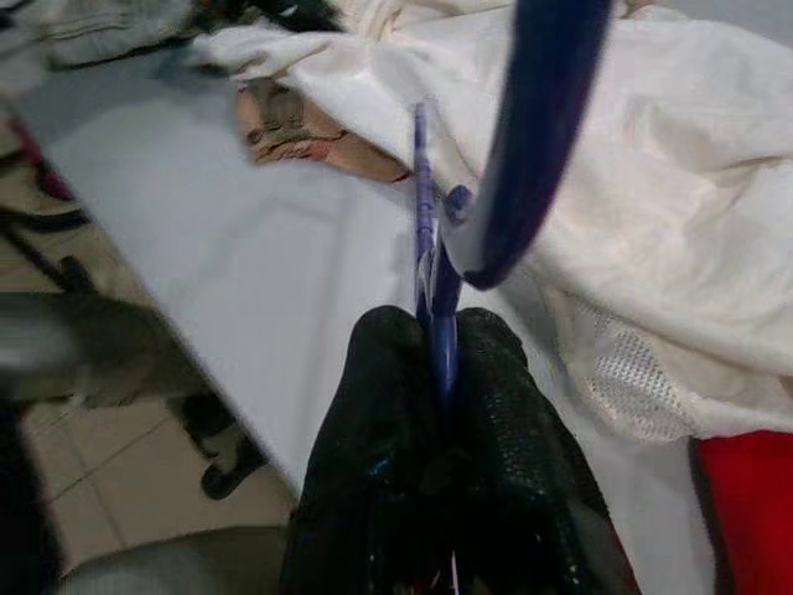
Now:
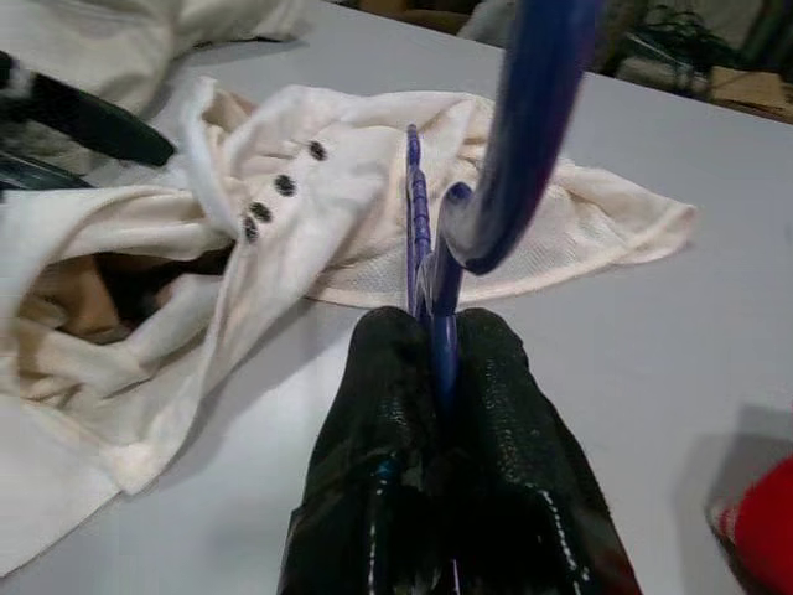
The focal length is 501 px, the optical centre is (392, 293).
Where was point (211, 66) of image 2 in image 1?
out of view
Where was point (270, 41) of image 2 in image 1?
out of view
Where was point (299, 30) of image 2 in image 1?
out of view
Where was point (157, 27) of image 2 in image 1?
out of view
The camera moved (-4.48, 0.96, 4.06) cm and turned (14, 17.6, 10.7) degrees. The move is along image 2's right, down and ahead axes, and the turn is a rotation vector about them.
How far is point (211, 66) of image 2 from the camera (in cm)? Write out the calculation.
Same point in image 1: out of view, so can't triangulate
Estimated depth ≈ 49.5 cm
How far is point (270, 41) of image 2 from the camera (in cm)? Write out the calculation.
Same point in image 1: out of view, so can't triangulate
Estimated depth ≈ 57.5 cm
